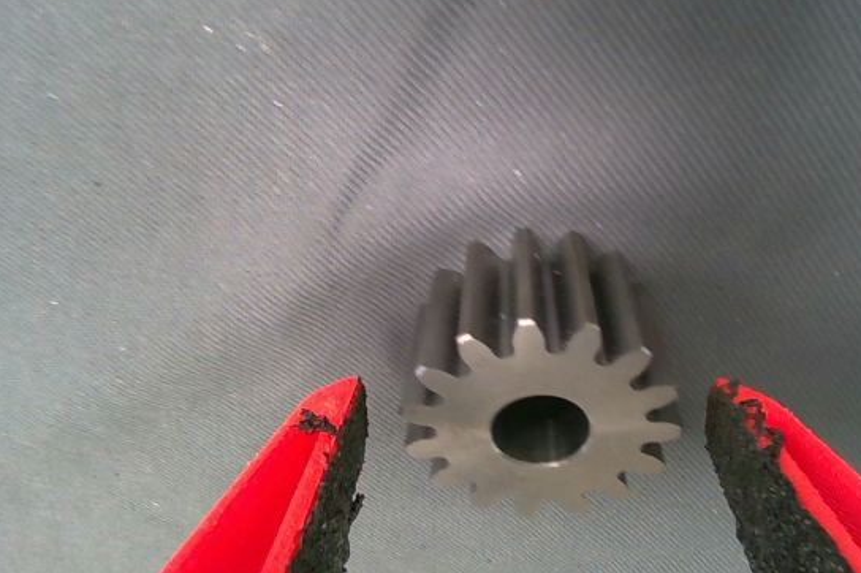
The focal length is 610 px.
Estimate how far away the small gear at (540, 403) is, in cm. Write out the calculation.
Real size ~ 4.3 cm
Edges: (529, 231), (547, 501)
Size in the image = sqrt((547 - 529)**2 + (501 - 231)**2) = 271 px
Depth = focal length * real size / size in the image = 610 * 4.3 / 271 = 9.7 cm
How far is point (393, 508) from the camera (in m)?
0.142
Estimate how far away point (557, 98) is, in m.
0.088
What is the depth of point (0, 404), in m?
0.125
